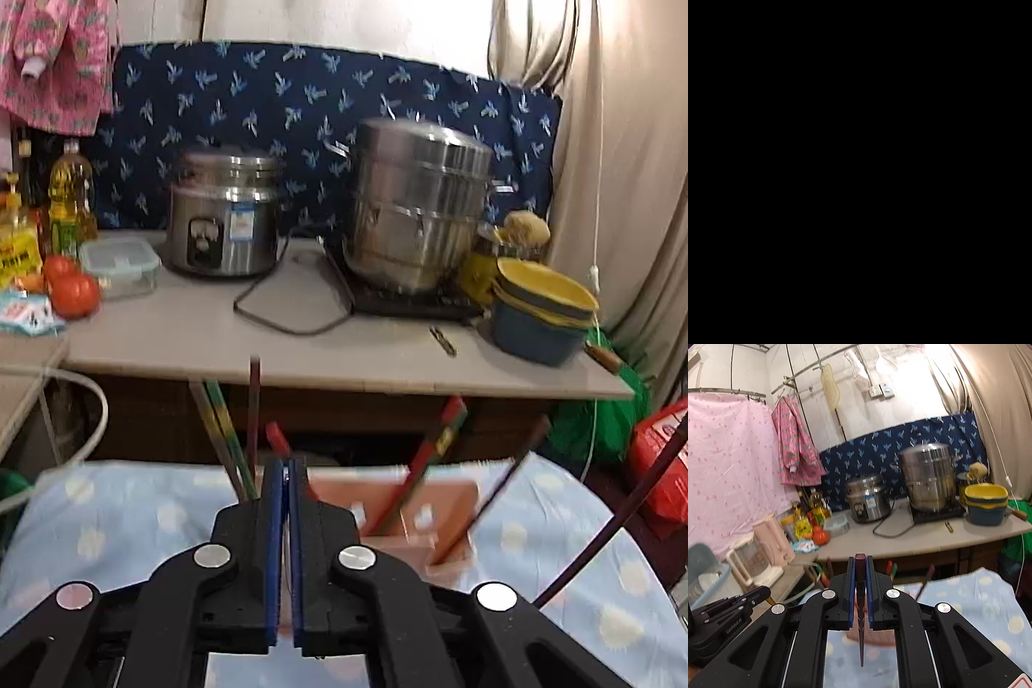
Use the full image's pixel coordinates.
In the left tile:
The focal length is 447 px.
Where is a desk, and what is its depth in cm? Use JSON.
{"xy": [358, 360], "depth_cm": 70.8}
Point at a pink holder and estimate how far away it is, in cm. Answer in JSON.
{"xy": [418, 521], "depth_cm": 35.1}
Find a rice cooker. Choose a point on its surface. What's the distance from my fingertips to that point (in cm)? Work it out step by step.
Where the fingertips would meet: pixel (285, 468), depth ≈ 13.1 cm
Rice cooker: pixel (223, 223), depth ≈ 82.6 cm
Ahead = object depth − fingertip depth = 82.6 − 13.1 = 69.5 cm
Right of the fingertips ≈ -12.1 cm
Down from the fingertips ≈ -28.2 cm
Distance = √(ahead² + right² + down²) = √(69.5² + (-12.1)² + (-28.2)²) = 76.0 cm
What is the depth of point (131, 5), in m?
0.875
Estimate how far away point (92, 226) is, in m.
0.904
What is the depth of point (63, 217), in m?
0.834
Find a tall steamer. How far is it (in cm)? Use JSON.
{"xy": [415, 208], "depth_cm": 74.7}
